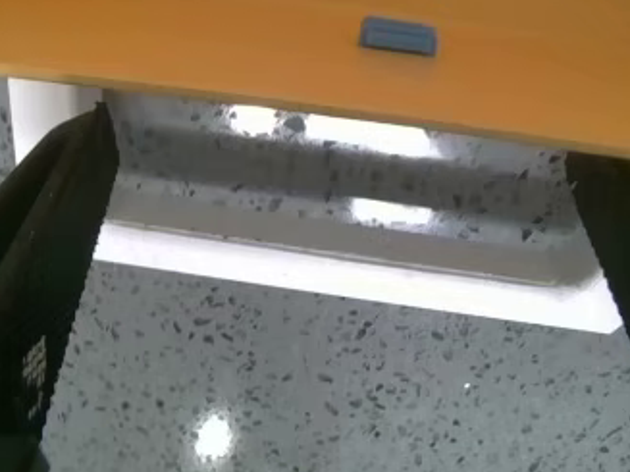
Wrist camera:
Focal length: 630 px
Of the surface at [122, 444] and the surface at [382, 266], the surface at [122, 444] is lower.
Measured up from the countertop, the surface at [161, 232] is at 3 centimetres.
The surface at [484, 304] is 3 centimetres above the countertop.
